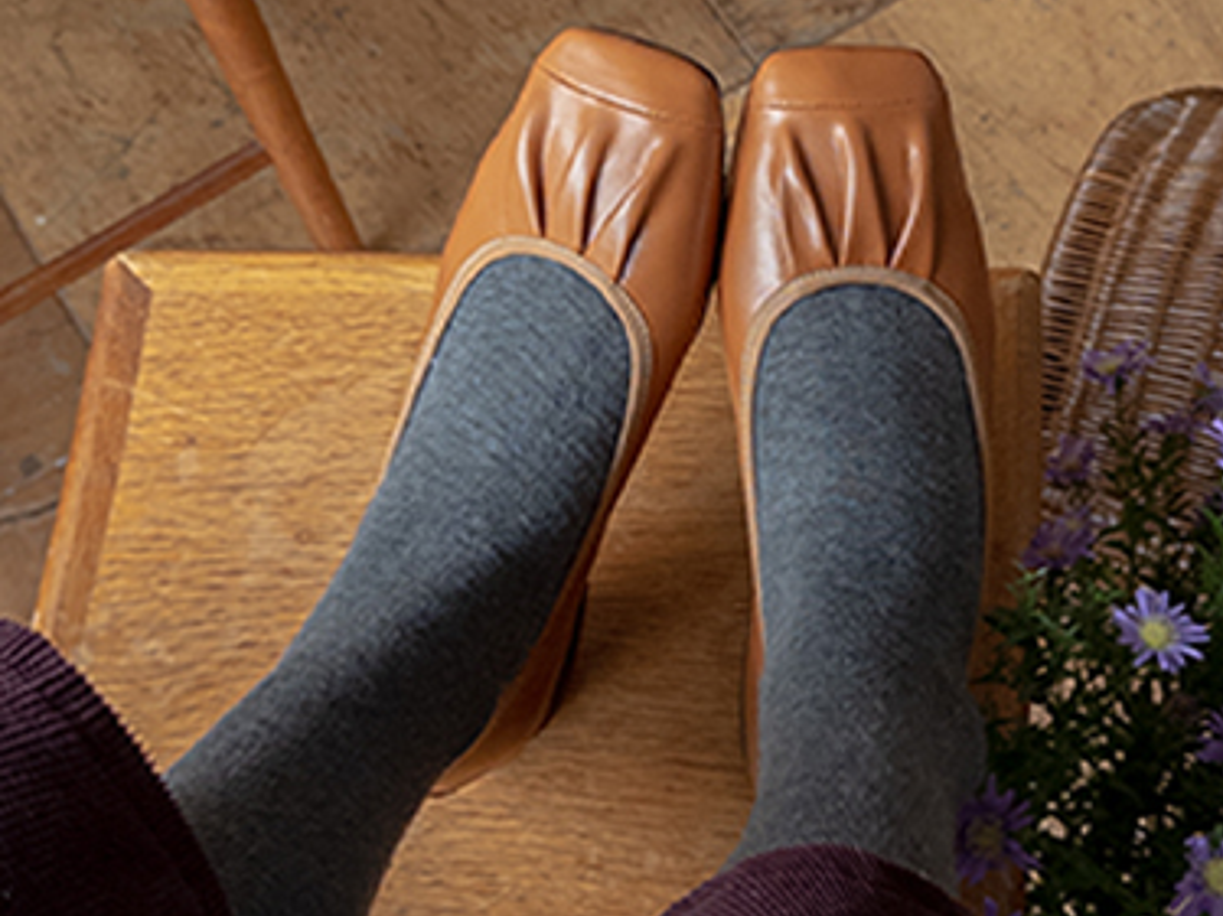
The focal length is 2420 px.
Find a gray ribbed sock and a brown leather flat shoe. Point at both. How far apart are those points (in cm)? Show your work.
Gray ribbed sock: pixel (412, 634), depth ≈ 76.1 cm
Brown leather flat shoe: pixel (621, 233), depth ≈ 83.6 cm
Gap across the image ≈ 14.9 cm
Depth gap = 83.6 - 76.1 = 7.5 cm
Total distance = √(gap across the image² + depth gap²) = √(14.9² + 7.5²) = 16.7 cm
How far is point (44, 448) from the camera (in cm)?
113.1
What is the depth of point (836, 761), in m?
0.702
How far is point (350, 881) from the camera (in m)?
0.692
